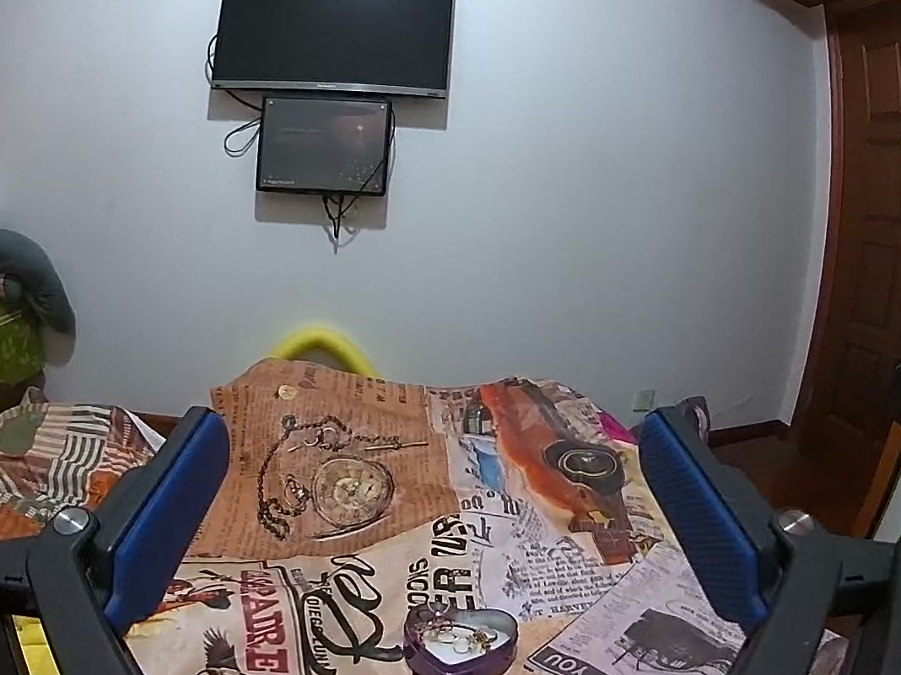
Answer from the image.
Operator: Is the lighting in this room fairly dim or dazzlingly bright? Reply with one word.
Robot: Dim
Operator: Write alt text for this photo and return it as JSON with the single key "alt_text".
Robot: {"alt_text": "A gripper with blue pads reaches over a bed with a printed cover, facing a pale wall with a screen mounted on it."}
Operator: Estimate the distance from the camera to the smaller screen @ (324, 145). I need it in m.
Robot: Somewhere near 1.50 m.
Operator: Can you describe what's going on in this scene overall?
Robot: A gripper with two blue-padded fingers is held over a bed covered in fabric printed with newspaper text and pictures, and a heart-shaped box holding small items sits on it. Behind the bed is a pale wall with a dark television and a smaller dark panel beneath it. A brown wooden door stands on the right.
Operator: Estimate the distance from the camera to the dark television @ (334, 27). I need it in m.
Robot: Approximately 1.45 m.
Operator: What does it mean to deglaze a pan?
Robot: Loosening browned bits with liquid
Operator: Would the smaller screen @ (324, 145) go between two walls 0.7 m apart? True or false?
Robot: True
